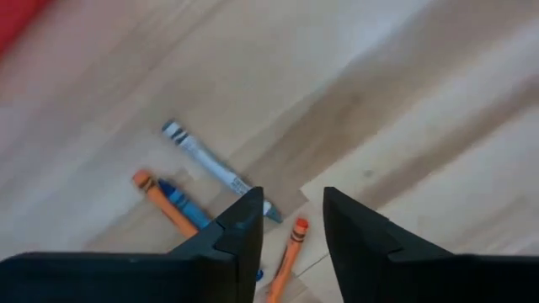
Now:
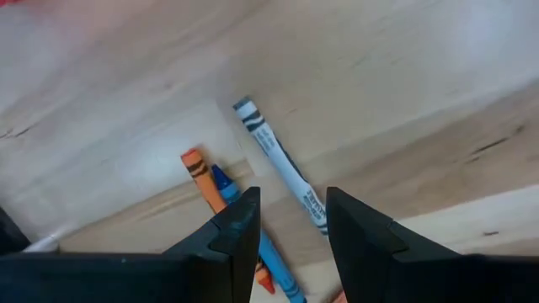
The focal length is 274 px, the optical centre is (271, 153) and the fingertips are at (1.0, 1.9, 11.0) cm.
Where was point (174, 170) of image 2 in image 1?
[129, 192]
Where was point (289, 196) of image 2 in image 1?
[222, 187]
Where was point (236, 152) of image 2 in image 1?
[174, 164]
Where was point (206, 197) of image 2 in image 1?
[159, 206]
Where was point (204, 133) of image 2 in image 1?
[145, 156]
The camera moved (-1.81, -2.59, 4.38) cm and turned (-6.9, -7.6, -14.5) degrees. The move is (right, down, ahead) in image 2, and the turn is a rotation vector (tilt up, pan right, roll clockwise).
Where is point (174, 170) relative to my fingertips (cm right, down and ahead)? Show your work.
Same point in image 1: (129, 192)
Lens distortion: small
With the camera's turn undone = (129, 192) rotated by (6.9, 7.6, 14.5) degrees = (172, 128)
Parallax in y = 128 - 170 = -42 px
Pixels from centre = 128 - 153 = -25 px
Depth = (focal length * move down - pixels from centre * move ahead) / parallax = (274 * (-2.59) - (-25) * 4.38) / (-42) = (-709.66 - (-109.5)) / (-42) = -600.16 / (-42) = 14.3 cm
Right of the camera = (x - centre x) * depth / focal length = (174 - 271) * 14.3 / 274 = -5.1 cm
Down from the camera = (y - centre y) * depth / focal length = (170 - 153) * 14.3 / 274 = 0.9 cm
Offset = (right, down, depth) - fingertips = (-5.1, 0.9, 14.3) - (1.0, 1.9, 11.0) = (-6.1, -1.0, 3.3) cm
Between the fingers? no
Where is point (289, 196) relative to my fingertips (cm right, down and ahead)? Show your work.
Same point in image 1: (222, 187)
Lens distortion: small
With the camera's turn undone = (222, 187) rotated by (6.9, 7.6, 14.5) degrees = (256, 145)
Parallax in y = 145 - 196 = -51 px
Pixels from centre = 145 - 153 = -8 px
Depth = (focal length * move down - pixels from centre * move ahead) / parallax = (274 * (-2.59) - (-8) * 4.38) / (-51) = (-709.66 - (-35.04)) / (-51) = -674.62 / (-51) = 13.2 cm
Right of the camera = (x - centre x) * depth / focal length = (289 - 271) * 13.2 / 274 = 0.9 cm
Down from the camera = (y - centre y) * depth / focal length = (196 - 153) * 13.2 / 274 = 2.1 cm
Offset = (right, down, depth) - fingertips = (0.9, 2.1, 13.2) - (1.0, 1.9, 11.0) = (-0.1, 0.2, 2.2) cm
Between the fingers? no
